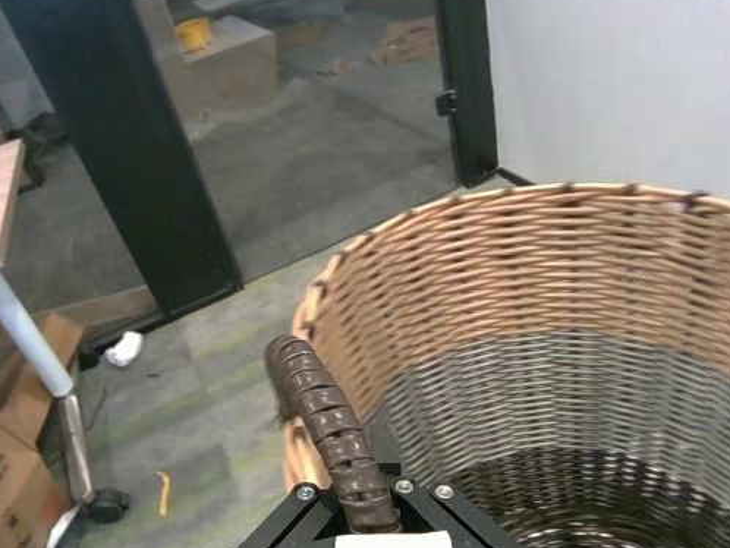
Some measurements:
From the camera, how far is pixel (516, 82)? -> 186.9 centimetres.
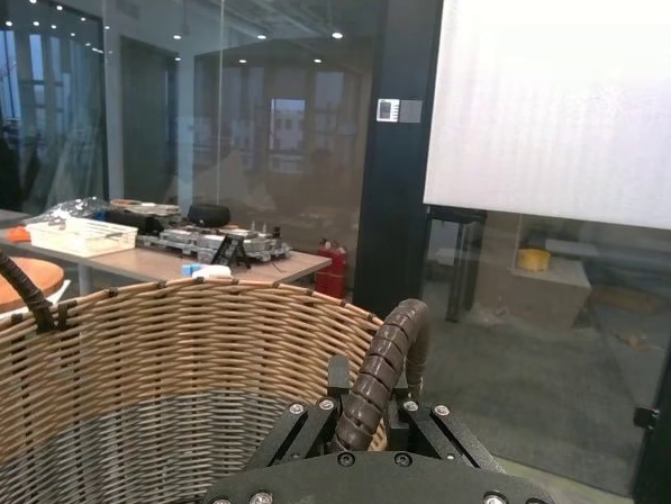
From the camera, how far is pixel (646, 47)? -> 134.7 centimetres.
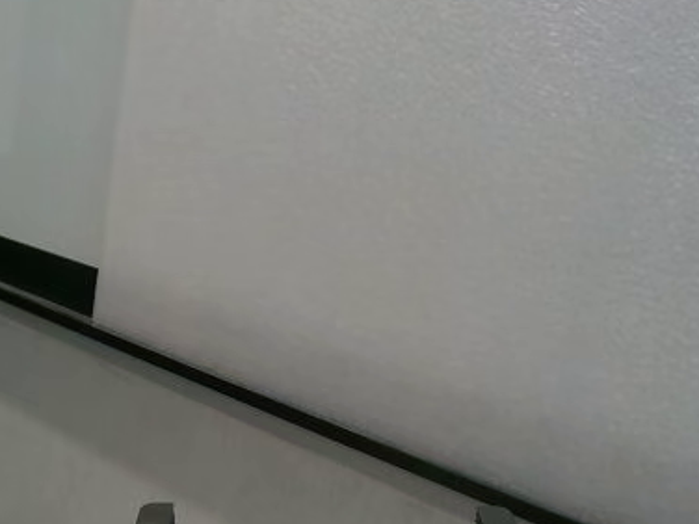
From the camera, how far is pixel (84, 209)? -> 62.0 centimetres.
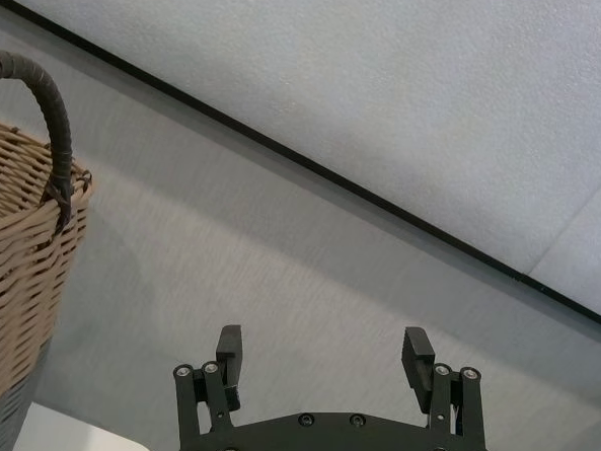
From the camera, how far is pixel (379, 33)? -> 43.0 centimetres.
